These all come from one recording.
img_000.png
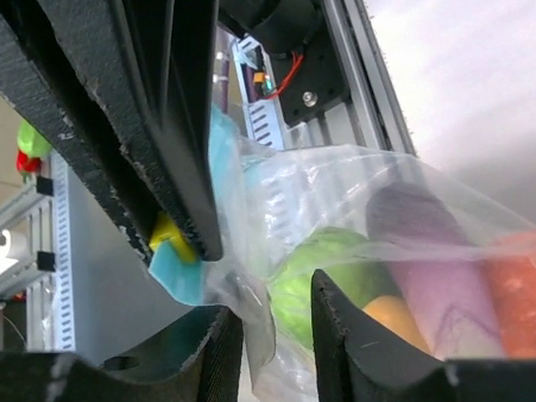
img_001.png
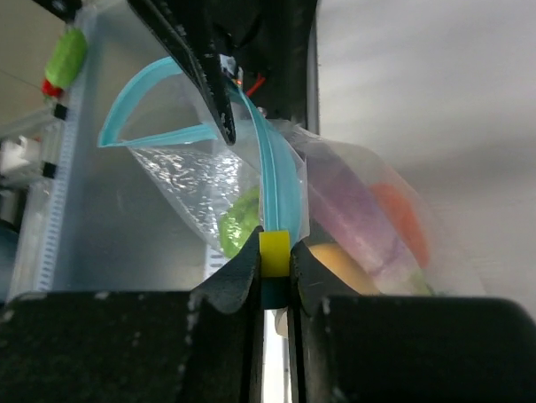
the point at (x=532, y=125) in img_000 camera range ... 12.8 in
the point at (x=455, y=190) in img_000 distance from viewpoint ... 13.4 in
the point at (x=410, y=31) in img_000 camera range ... 15.9 in
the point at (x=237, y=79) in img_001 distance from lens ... 18.8 in
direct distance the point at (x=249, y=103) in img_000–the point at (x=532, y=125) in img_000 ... 10.8 in
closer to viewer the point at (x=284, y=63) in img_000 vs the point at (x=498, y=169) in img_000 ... the point at (x=498, y=169) in img_000
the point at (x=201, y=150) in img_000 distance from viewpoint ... 4.8 in
